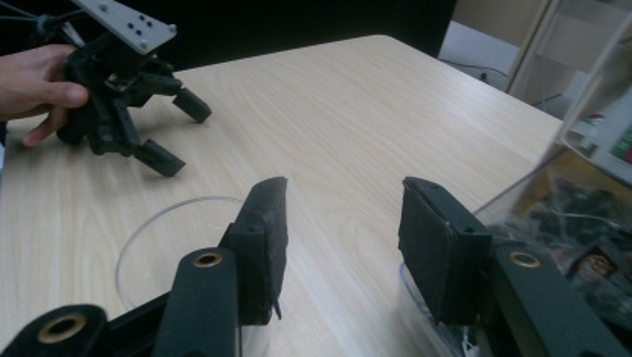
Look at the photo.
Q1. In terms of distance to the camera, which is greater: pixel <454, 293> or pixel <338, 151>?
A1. pixel <338, 151>

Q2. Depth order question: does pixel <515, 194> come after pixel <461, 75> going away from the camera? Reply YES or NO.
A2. NO

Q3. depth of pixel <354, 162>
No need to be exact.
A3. 34 cm

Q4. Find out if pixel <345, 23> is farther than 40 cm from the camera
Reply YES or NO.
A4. YES

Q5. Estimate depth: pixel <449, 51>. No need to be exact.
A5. 209 cm

